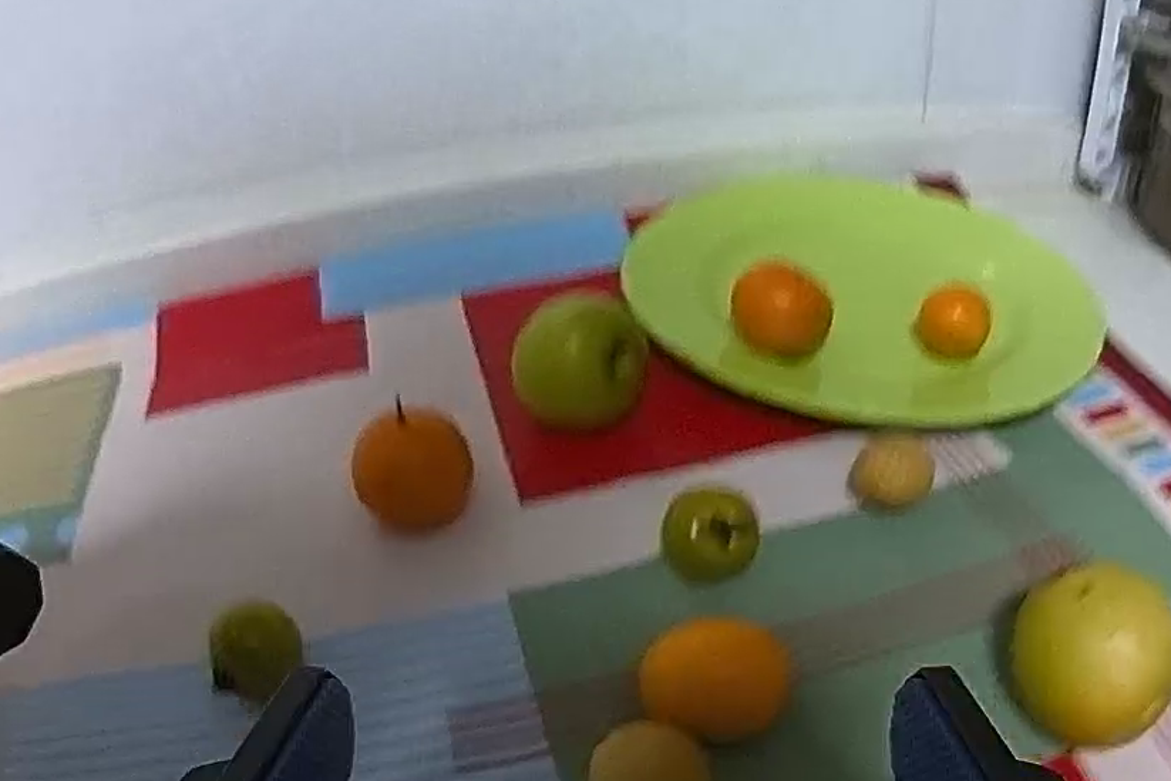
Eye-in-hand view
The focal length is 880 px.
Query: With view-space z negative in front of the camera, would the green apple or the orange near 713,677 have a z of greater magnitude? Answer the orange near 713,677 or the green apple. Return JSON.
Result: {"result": "the green apple"}
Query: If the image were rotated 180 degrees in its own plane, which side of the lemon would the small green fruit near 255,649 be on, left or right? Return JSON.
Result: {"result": "right"}
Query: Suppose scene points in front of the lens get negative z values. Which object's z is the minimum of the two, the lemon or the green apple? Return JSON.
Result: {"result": "the green apple"}
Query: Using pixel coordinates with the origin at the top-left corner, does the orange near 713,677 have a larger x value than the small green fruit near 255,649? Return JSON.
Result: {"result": "yes"}
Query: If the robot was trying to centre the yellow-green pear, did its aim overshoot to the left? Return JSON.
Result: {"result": "yes"}
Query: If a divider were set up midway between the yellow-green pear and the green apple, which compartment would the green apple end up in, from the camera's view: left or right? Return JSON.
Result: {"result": "left"}
